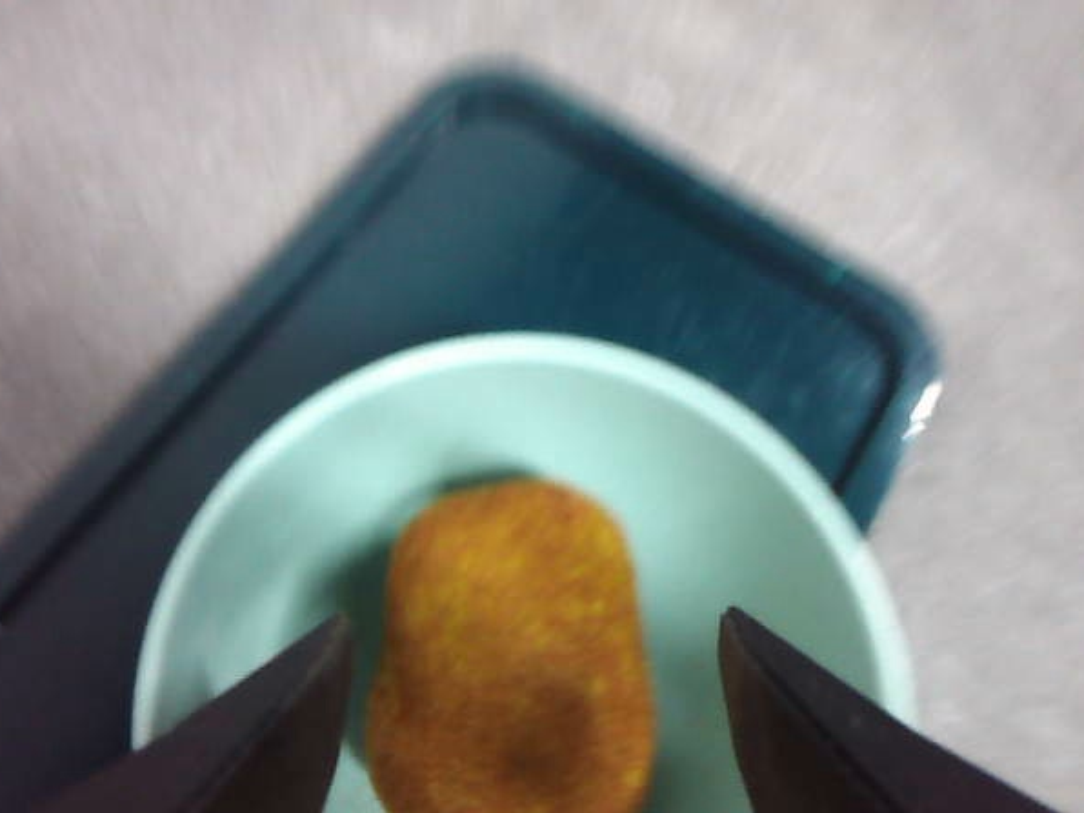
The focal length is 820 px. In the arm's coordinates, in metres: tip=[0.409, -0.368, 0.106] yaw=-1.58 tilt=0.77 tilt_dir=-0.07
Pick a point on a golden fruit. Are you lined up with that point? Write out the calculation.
Golden fruit: at (511, 692)
Where the gripper would land if lowered straight down: (536, 662)
Error right in the picture ≈ -0.004 m
Error up in the picture ≈ -0.005 m
Picture right, in the arm's axes = (cos(yaw), sin(yaw)) = (cos(-1.58), sin(-1.58)) = (-0.009, -1.000)
Picture up, in the arm's axes = (-sin(yaw), cos(yaw)) = (1.000, -0.009)
Move = error right × picture right + error up × picture up = -0.004 × (-0.009, -1.000) + (-0.005) × (1.000, -0.009) = (-0.005, 0.004) m
New position = tip + move = (0.409, -0.368) + (-0.005, 0.004) = (0.404, -0.364) m
Distance to move = √((-0.005)² + 0.004²) = 0.006 m
Lined up (within 0.02 m)? 0.006 < 0.02, so yes
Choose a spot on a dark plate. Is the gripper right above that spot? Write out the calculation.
Dark plate: at (635, 255)
Where the gripper would land if lowered straight down: (536, 662)
Error right in the picture ≈ 0.031 m
Error up in the picture ≈ 0.117 m
Picture right, in the arm's axes = (cos(yaw), sin(yaw)) = (cos(-1.58), sin(-1.58)) = (-0.009, -1.000)
Picture up, in the arm's axes = (-sin(yaw), cos(yaw)) = (1.000, -0.009)
Move = error right × picture right + error up × picture up = 0.031 × (-0.009, -1.000) + 0.117 × (1.000, -0.009) = (0.117, -0.032) m
New position = tip + move = (0.409, -0.368) + (0.117, -0.032) = (0.526, -0.400) m
Distance to move = √(0.117² + (-0.032)²) = 0.121 m
Lined up (within 0.02 m)? 0.121 ≥ 0.02, so no
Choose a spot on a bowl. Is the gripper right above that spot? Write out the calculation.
Bowl: at (781, 528)
Where the gripper would land if lowered straight down: (536, 662)
Error right in the picture ≈ 0.046 m
Error up in the picture ≈ 0.023 m
Picture right, in the arm's axes = (cos(yaw), sin(yaw)) = (cos(-1.58), sin(-1.58)) = (-0.009, -1.000)
Picture up, in the arm's axes = (-sin(yaw), cos(yaw)) = (1.000, -0.009)
Move = error right × picture right + error up × picture up = 0.046 × (-0.009, -1.000) + 0.023 × (1.000, -0.009) = (0.023, -0.046) m
New position = tip + move = (0.409, -0.368) + (0.023, -0.046) = (0.432, -0.414) m
Distance to move = √(0.023² + (-0.046)²) = 0.051 m
Lined up (within 0.02 m)? 0.051 ≥ 0.02, so no
